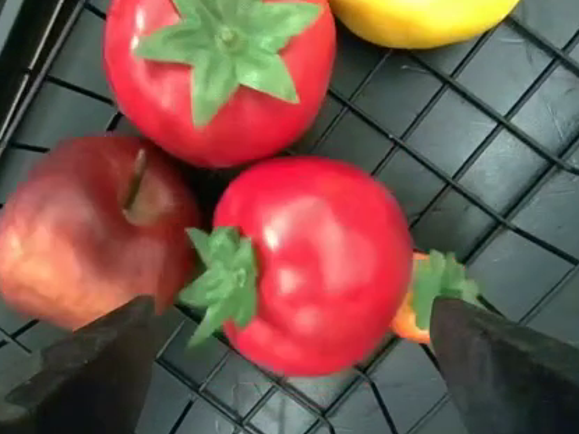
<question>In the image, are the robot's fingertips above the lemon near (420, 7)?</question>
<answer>No.</answer>
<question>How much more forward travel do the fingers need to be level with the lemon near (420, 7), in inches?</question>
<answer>It's 2.0 inches.</answer>
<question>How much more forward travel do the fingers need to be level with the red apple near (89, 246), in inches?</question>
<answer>It's 1.1 inches.</answer>
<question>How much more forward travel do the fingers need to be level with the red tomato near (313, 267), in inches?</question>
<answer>It's 0.5 inches.</answer>
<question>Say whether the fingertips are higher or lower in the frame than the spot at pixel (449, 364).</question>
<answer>In the frame, the fingertips appear higher than the spot at pixel (449, 364).</answer>
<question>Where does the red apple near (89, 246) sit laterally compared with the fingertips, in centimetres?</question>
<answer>Around 5.9 centimetres left.</answer>
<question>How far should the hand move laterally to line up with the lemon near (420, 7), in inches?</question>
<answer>1.5 inches right or so.</answer>
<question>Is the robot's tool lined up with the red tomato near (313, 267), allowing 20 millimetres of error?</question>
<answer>Yes.</answer>
